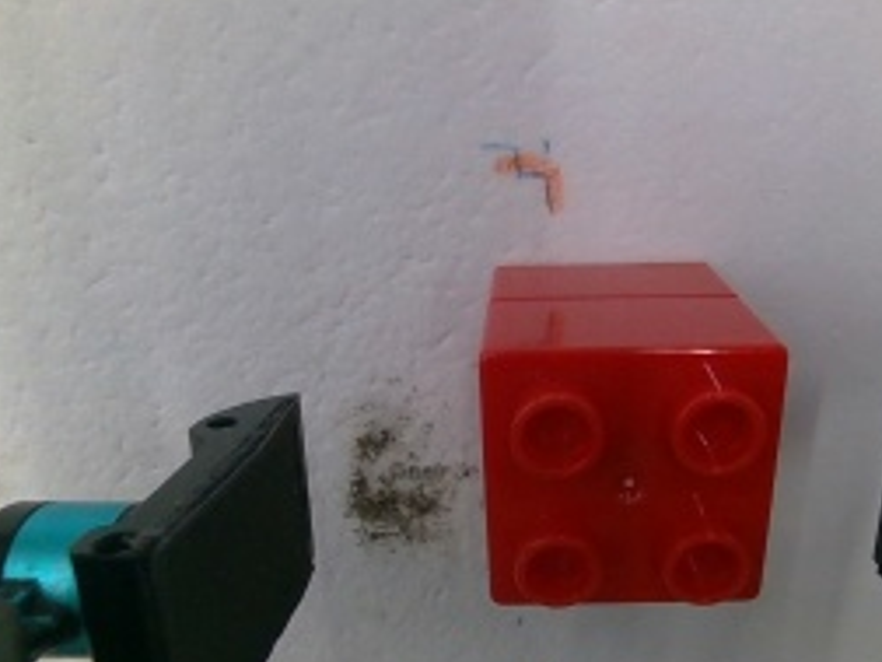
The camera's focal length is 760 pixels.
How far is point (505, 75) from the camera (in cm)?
10.2
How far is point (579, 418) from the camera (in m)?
0.074
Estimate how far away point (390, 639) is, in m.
0.137
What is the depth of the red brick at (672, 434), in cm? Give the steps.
Real size ≈ 2.9 cm
Edge pixels: (484, 434), (778, 434)
Size in the image = 778 - 484 = 294 px
Distance = focal length * real size / size in the image = 760 * 2.9 / 294 = 7.5 cm
